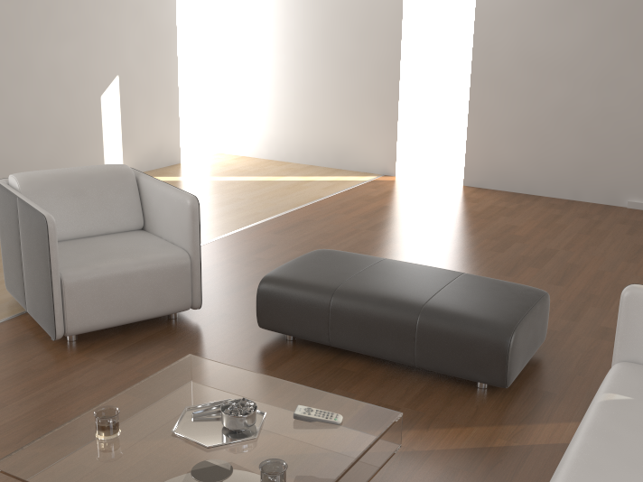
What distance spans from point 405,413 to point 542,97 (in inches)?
175

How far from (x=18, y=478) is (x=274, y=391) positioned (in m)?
0.87

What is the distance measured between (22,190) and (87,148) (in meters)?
3.05

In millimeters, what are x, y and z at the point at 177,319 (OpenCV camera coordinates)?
(-750, 412, 4215)

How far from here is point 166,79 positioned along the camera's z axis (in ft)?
25.8

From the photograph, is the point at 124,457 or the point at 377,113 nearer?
the point at 124,457

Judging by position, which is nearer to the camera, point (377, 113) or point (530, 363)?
point (530, 363)

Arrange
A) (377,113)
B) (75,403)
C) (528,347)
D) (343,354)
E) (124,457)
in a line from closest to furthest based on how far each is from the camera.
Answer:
(124,457) < (75,403) < (528,347) < (343,354) < (377,113)

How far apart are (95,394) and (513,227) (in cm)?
368

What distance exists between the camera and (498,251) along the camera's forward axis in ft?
18.0

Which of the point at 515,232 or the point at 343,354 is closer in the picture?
the point at 343,354

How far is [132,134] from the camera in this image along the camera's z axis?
7.58 m

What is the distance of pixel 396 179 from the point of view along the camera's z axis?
772 centimetres

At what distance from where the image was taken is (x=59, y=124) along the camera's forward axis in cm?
681

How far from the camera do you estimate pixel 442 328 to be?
3437 millimetres

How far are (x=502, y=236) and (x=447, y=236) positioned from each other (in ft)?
1.37

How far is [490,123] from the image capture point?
7232 millimetres

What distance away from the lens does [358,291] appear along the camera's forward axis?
3.69 m

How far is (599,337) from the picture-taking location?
4.07 m

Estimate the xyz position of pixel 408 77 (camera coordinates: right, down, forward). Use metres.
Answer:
(0.85, -1.59, 7.74)

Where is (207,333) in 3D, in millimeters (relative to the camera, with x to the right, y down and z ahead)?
(-571, 464, 4047)

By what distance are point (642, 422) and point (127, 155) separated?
6.00 metres

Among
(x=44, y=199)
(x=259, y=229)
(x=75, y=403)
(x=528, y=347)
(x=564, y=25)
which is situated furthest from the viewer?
(x=564, y=25)
